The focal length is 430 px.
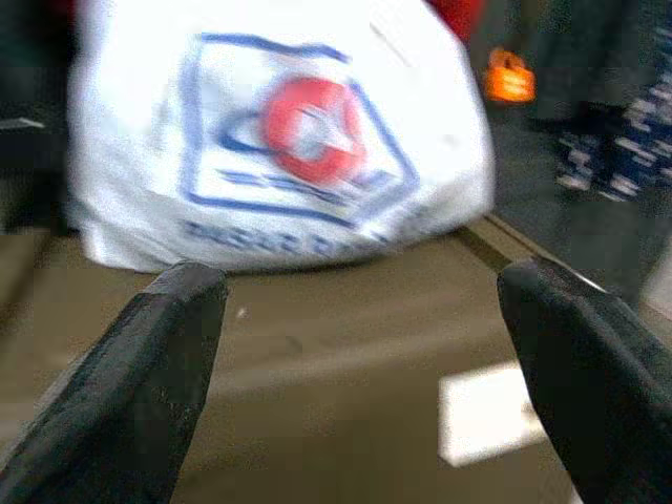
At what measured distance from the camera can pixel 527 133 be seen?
82.8 centimetres

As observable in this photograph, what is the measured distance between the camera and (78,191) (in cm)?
28.0

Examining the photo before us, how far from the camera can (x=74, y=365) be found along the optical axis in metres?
0.060

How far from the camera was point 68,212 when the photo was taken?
0.304m

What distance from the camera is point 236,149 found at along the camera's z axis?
0.243 meters

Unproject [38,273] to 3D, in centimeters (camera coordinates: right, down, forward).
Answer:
(-19.3, 1.7, 27.6)

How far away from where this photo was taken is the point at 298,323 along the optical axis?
0.244 metres

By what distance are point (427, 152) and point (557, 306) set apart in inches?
8.81

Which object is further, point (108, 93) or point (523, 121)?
point (523, 121)

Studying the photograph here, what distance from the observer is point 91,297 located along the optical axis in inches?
10.46

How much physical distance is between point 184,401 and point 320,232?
0.643 feet

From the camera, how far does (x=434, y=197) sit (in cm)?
30.3

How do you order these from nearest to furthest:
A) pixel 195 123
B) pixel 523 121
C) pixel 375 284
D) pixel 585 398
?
1. pixel 585 398
2. pixel 195 123
3. pixel 375 284
4. pixel 523 121

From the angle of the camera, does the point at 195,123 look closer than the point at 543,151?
Yes

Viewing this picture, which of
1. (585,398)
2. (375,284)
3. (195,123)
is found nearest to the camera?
(585,398)

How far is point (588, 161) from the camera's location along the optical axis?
2.868 feet

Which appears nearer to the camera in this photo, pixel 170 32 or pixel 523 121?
pixel 170 32

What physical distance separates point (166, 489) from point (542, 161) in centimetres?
94.5

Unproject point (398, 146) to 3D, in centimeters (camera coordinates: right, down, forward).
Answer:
(4.0, -6.4, 27.0)

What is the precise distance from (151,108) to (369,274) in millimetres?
165

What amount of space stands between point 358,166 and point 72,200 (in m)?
0.196

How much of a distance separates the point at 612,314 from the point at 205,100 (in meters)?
0.223

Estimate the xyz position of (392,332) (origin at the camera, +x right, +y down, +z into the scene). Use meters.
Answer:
(0.032, 0.048, 0.241)
